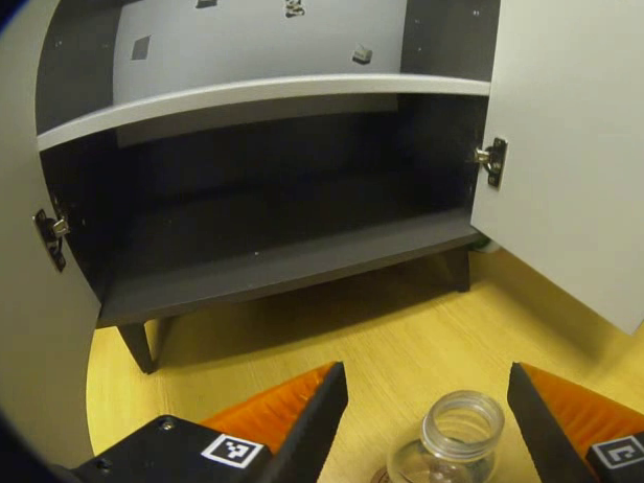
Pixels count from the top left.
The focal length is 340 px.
Say the depth of the cabinet at <263, 122>.
=> 19.7 in, roughly.
Say the depth of the point at <530, 224>.
=> 10.5 in, roughly.
Say the depth of the point at <543, 64>.
=> 7.9 in, roughly.
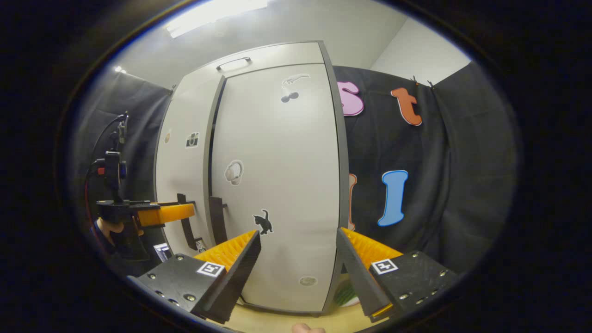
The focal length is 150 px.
Say the depth of the point at <298, 164>.
=> 10.3 in, roughly.
Say the depth of the point at <352, 246>.
=> 4.2 in, roughly.
Say the depth of the point at <302, 57>.
=> 10.9 in, roughly.
